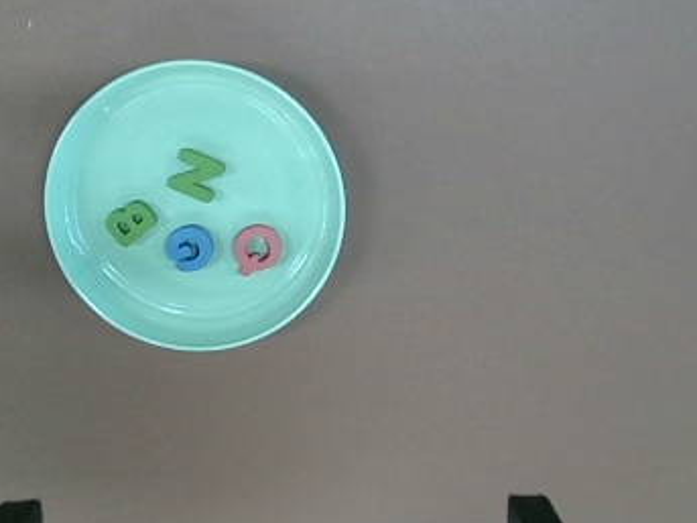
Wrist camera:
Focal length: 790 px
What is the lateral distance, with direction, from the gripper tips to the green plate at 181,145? Probably 8.4cm left.
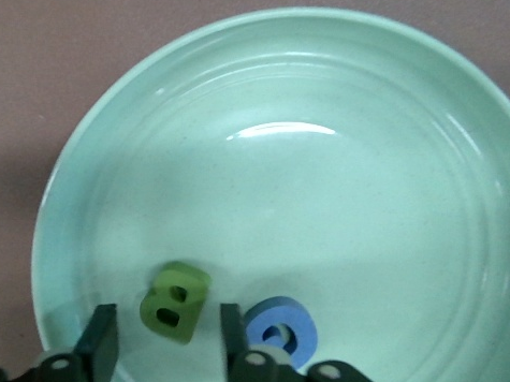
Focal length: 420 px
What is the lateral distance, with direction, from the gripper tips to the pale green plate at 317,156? Probably 6.1cm right.
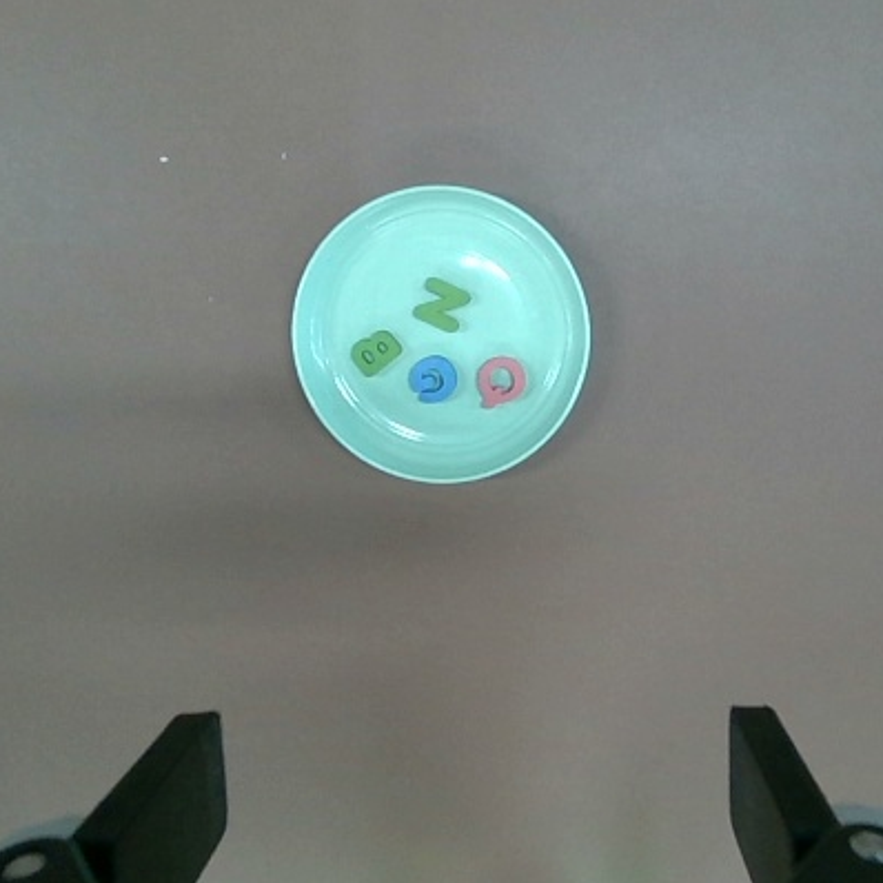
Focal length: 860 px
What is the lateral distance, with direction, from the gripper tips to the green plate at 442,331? Probably 4.7cm left.
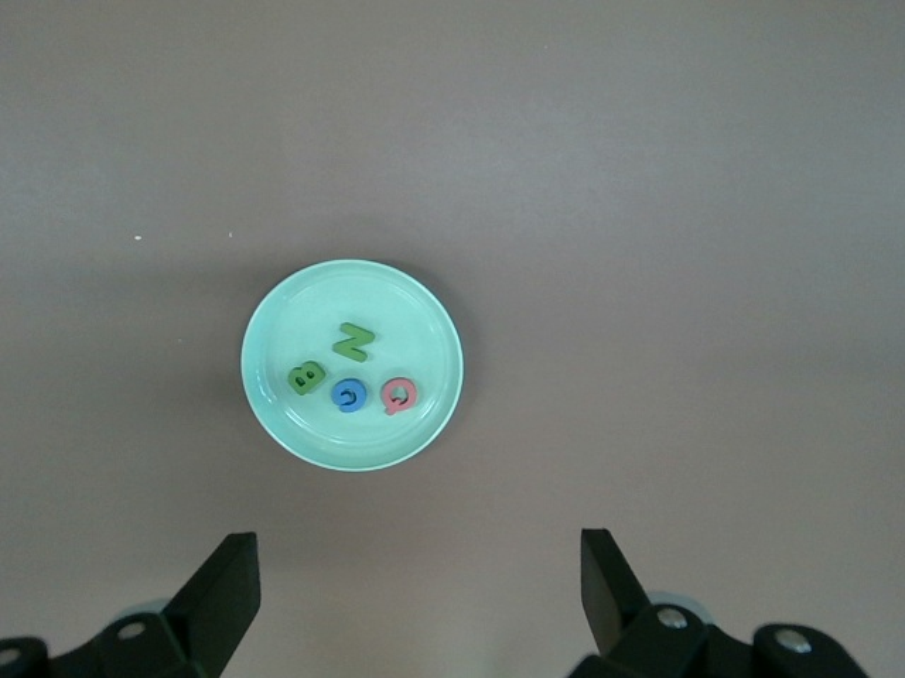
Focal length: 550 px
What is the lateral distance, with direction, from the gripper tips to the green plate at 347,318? Probably 8.6cm left.
